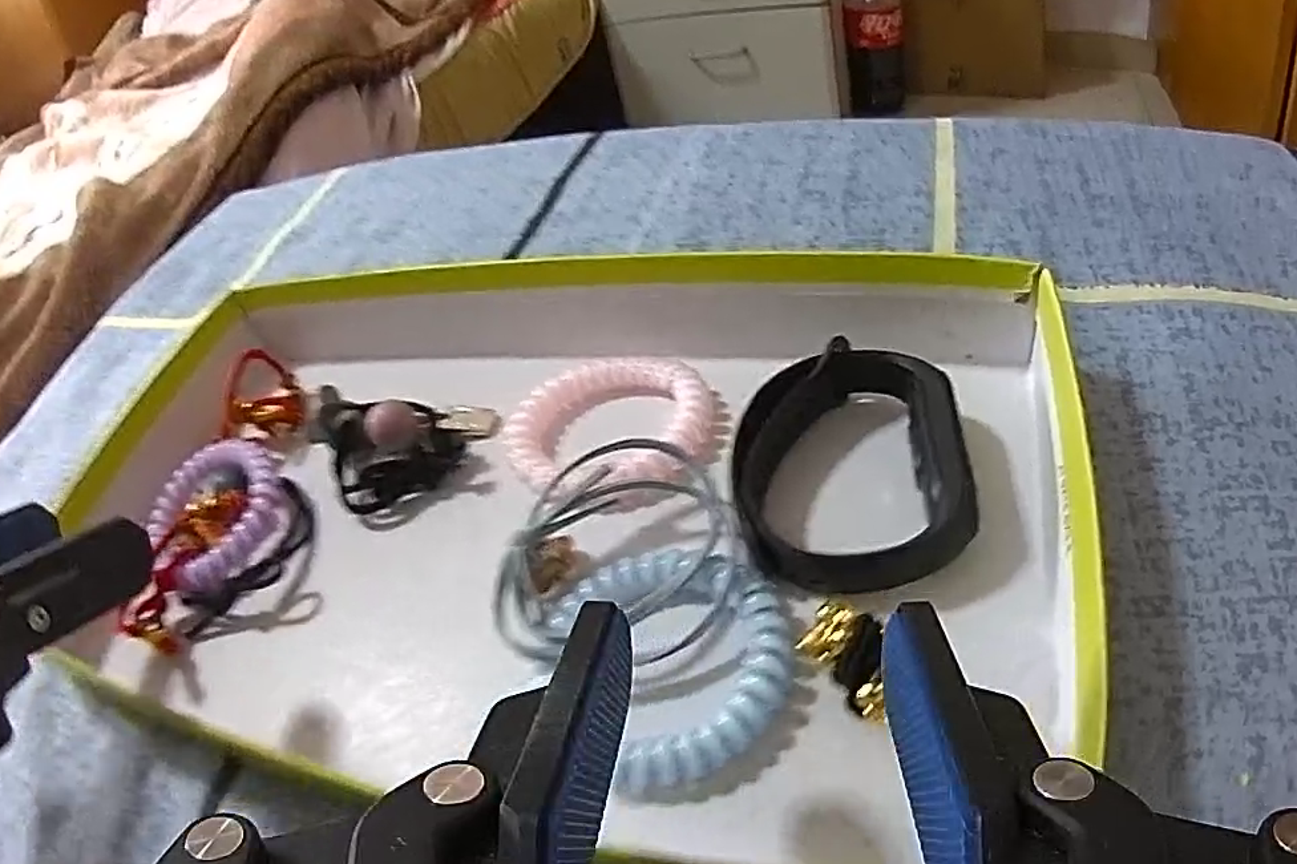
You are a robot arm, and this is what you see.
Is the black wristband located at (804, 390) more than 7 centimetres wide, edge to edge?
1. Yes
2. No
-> 2. No
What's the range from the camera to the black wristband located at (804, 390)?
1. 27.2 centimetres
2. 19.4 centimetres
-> 2. 19.4 centimetres
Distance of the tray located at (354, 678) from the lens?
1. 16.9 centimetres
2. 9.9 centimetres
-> 1. 16.9 centimetres
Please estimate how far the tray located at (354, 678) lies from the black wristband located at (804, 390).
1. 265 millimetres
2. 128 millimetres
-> 2. 128 millimetres
